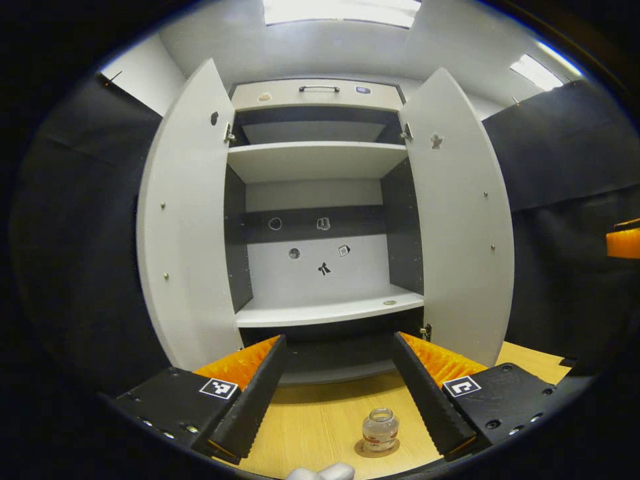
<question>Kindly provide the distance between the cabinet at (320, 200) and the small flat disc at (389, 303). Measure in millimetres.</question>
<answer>They're about 436 mm apart.</answer>
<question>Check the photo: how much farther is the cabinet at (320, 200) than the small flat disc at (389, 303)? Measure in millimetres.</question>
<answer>236 mm, approximately.</answer>
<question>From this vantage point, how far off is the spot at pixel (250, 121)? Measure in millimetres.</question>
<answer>It's roughly 508 mm from the lens.</answer>
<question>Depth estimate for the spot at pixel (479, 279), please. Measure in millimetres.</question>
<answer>It's roughly 276 mm from the lens.</answer>
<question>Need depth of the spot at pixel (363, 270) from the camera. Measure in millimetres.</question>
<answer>The spot at pixel (363, 270) sits about 706 mm away.</answer>
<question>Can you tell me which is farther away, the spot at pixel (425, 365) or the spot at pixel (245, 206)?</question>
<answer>It would be the spot at pixel (245, 206).</answer>
